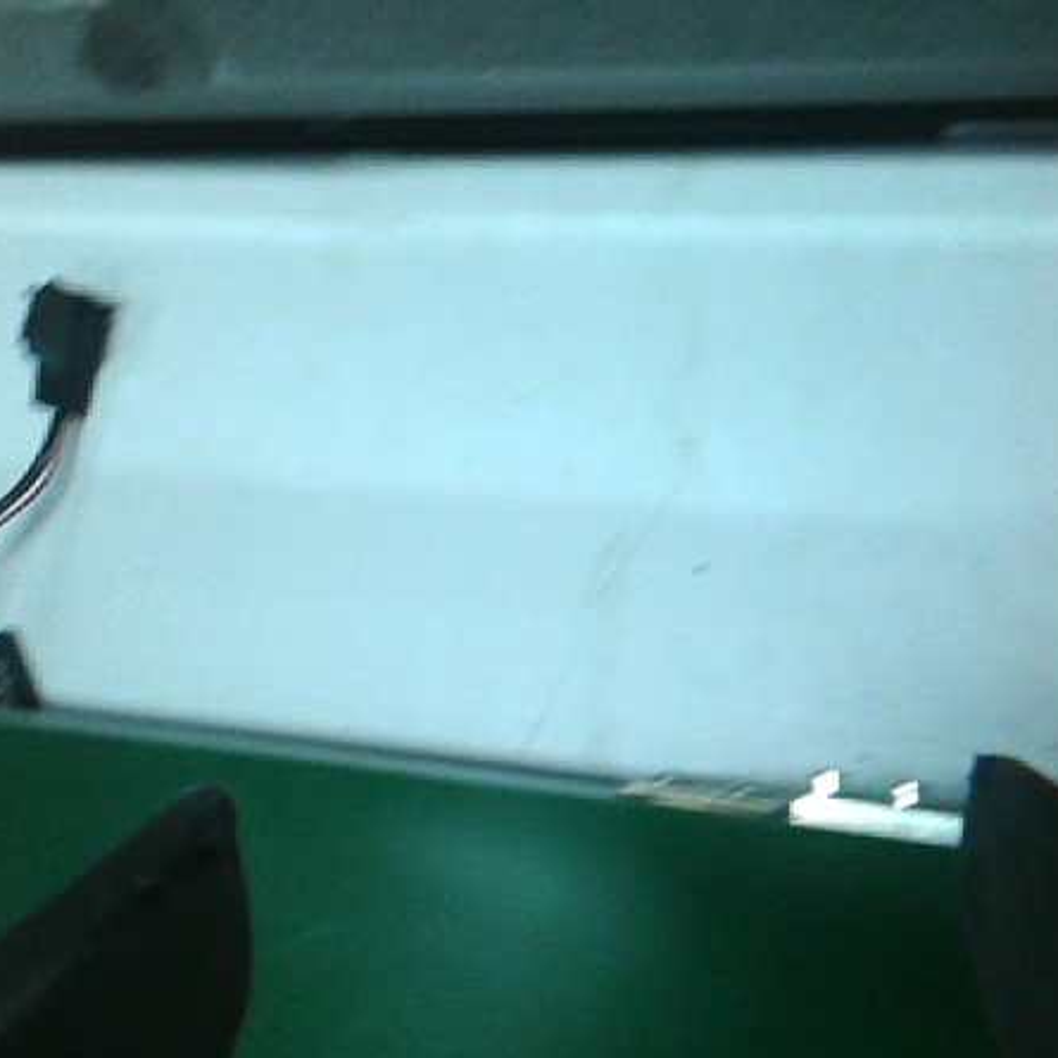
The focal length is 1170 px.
> How long would the small black connector seen at (x=65, y=331) be if I held it up to a ruler (m)?
0.034
> Tell me how far into the scene the small black connector seen at (x=65, y=331) sits, measured from the camera. (in m)
0.346
